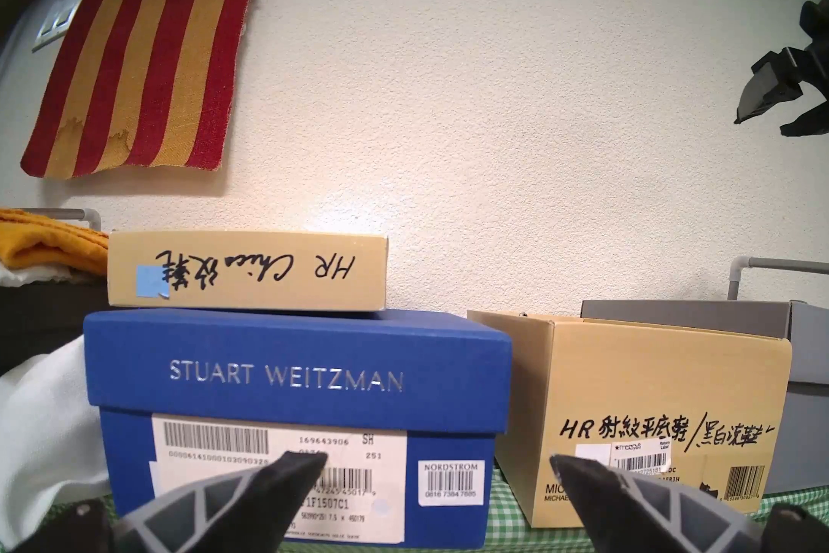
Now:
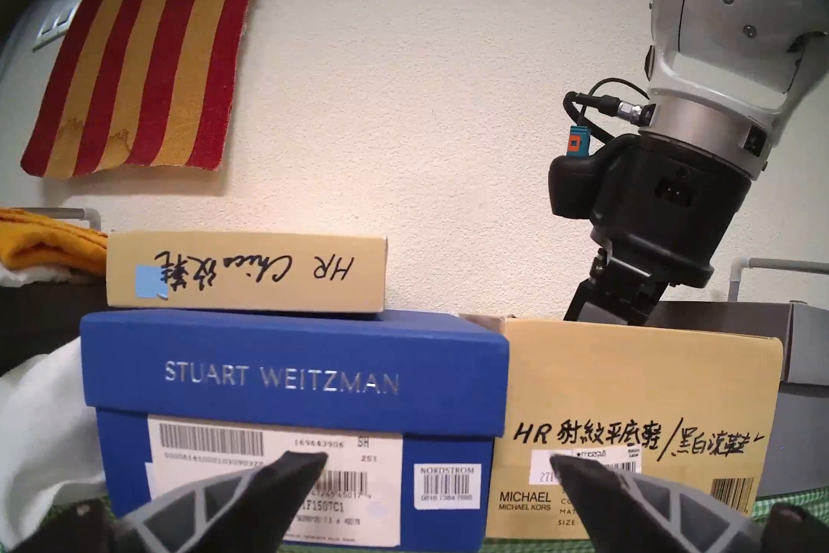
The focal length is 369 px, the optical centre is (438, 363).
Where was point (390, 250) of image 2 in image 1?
[391, 250]
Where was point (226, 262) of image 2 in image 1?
[228, 262]
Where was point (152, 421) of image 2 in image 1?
[156, 419]
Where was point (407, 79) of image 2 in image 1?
[407, 80]
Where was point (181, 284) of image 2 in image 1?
[182, 283]
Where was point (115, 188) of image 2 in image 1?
[115, 188]
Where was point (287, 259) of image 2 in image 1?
[289, 258]
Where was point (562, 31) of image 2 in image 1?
[561, 31]
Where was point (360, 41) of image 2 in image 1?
[359, 41]
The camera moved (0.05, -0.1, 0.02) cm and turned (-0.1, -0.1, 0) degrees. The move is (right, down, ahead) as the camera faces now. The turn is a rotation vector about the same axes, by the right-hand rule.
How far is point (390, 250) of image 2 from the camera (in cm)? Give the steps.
Match in image 1: (391, 250)
Lens distortion: small
Corrected for the turn = (391, 250) rotated by (0.1, 0.1, 0) degrees = (392, 249)
Shift in x = 392 - 390 = 2 px, too small to triangulate
Depth by eye ≈ 46.2 cm
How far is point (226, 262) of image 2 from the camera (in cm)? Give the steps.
Match in image 1: (228, 262)
Lens distortion: too large to triangulate
Depth by eye ≈ 17.6 cm
